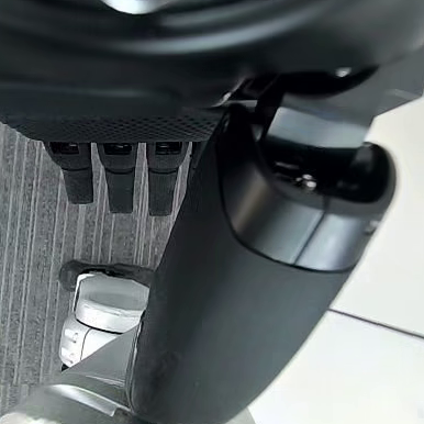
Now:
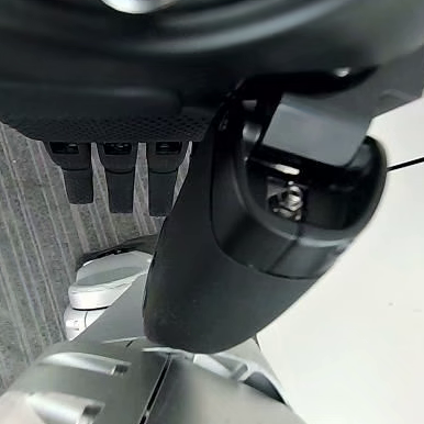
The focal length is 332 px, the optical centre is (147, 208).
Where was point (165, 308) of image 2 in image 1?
on the gripper
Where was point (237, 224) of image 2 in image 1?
on the gripper
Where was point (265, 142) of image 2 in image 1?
on the gripper
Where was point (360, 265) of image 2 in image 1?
[333, 393]
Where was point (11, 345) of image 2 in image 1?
out of view
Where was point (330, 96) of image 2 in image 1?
on the gripper
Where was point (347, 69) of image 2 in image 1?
on the gripper
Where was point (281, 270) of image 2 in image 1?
on the gripper
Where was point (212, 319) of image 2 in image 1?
on the gripper
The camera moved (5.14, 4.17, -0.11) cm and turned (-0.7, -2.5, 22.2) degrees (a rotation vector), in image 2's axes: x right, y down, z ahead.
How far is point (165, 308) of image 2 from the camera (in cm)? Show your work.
In image 1: it moves with the camera, so can't triangulate
Depth ~ 9.3 cm
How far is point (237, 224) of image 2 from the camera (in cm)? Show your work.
In image 1: it moves with the camera, so can't triangulate
Depth ~ 6.3 cm
